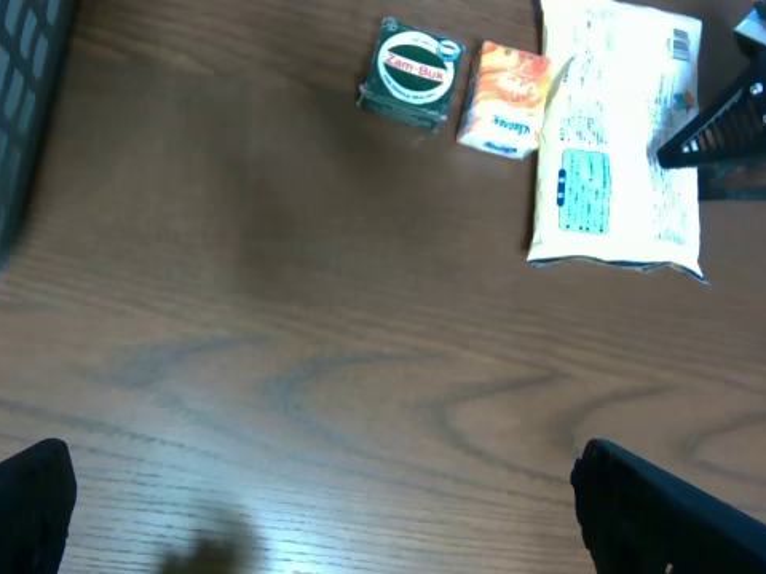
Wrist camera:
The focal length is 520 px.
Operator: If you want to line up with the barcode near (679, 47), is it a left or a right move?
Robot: Right.
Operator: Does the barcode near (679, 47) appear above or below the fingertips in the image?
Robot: Above.
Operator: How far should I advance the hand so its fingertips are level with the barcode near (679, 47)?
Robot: 346 millimeters.
